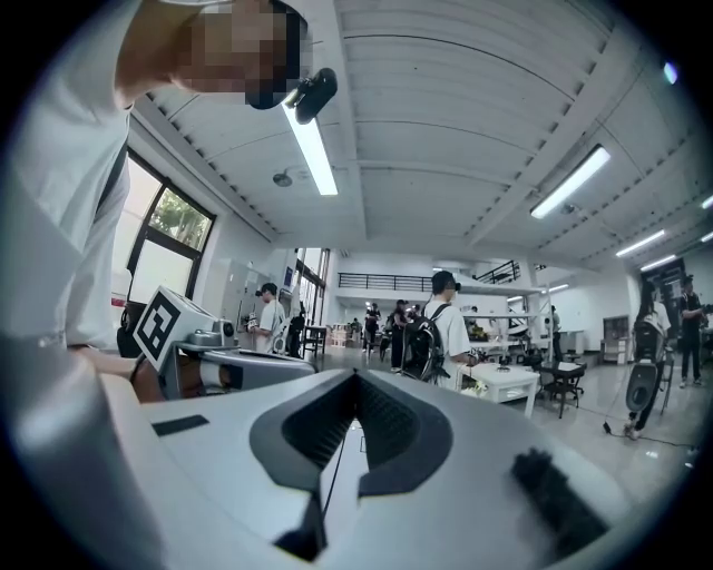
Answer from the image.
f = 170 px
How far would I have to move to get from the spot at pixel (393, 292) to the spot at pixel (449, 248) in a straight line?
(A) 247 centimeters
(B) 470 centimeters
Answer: A
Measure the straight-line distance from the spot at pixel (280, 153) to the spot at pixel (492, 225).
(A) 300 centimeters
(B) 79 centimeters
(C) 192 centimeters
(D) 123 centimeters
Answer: A
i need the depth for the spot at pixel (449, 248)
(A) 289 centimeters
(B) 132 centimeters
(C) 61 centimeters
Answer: A
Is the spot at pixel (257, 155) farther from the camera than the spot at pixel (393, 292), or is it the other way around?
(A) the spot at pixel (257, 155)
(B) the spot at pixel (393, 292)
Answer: B
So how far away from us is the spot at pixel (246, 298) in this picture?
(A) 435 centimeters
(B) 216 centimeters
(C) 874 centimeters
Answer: B
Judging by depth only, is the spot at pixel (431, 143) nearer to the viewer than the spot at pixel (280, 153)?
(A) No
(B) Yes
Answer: B
